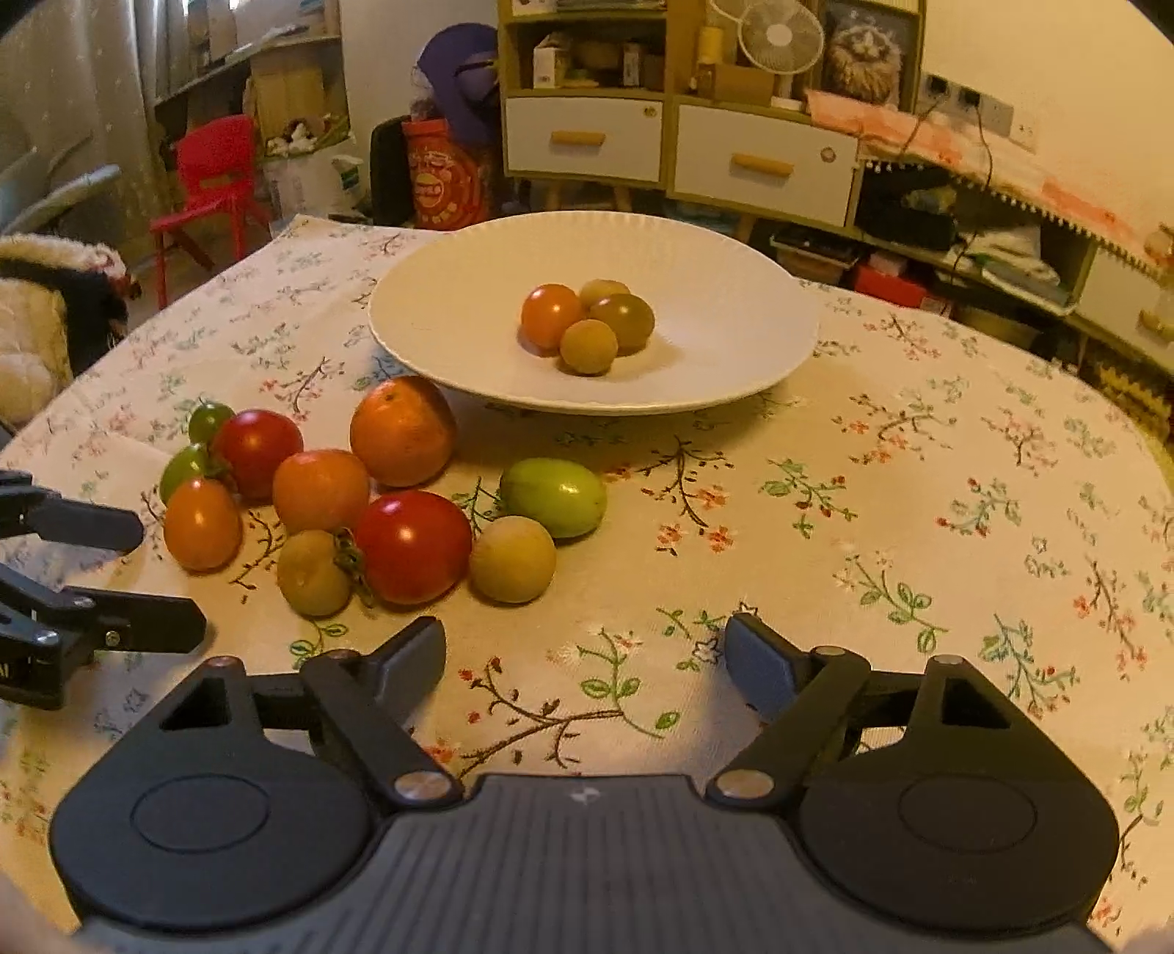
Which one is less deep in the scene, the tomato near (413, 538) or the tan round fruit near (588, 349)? tomato
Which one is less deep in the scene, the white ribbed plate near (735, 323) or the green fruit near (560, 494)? green fruit
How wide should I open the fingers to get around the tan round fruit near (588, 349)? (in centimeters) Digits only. 2.5
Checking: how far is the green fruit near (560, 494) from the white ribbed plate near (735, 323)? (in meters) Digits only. 0.144
